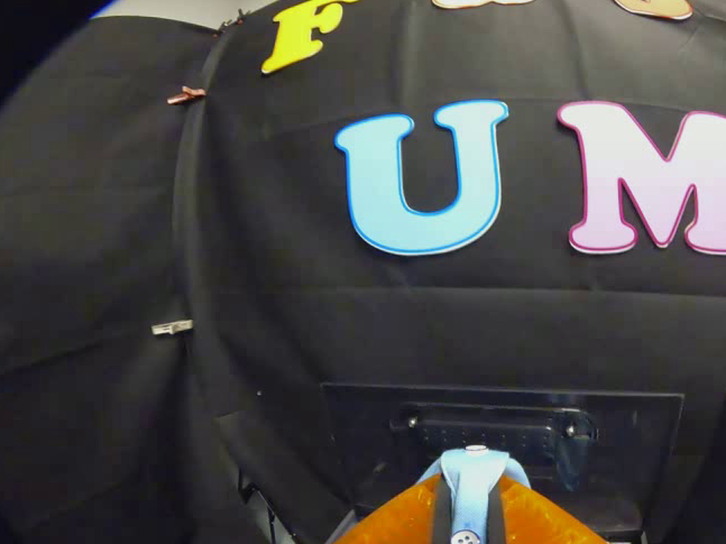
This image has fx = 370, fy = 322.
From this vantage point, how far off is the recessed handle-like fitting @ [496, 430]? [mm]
293 millimeters.
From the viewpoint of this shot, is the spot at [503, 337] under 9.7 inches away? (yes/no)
No.
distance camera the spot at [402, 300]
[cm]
68.4 centimeters.
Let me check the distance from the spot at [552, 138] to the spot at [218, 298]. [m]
0.851 meters.
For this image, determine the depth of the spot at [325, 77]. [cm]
71.3 centimeters.
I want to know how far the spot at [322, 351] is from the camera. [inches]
30.9 inches.
